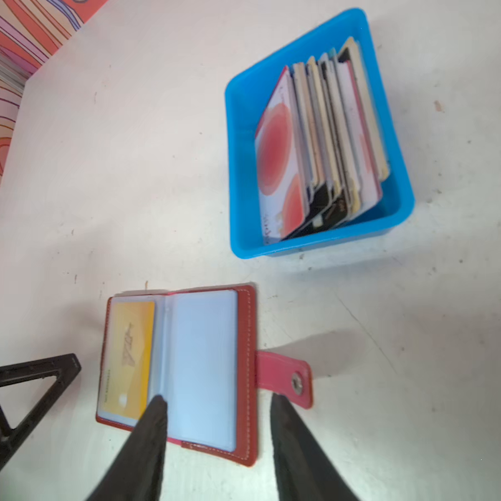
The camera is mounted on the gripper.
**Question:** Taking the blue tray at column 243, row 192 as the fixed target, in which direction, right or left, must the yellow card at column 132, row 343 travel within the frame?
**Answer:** Right

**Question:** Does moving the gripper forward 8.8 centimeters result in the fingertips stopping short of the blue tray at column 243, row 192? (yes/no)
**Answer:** Yes

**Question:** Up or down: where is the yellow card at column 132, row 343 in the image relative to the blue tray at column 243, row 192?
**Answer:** Down

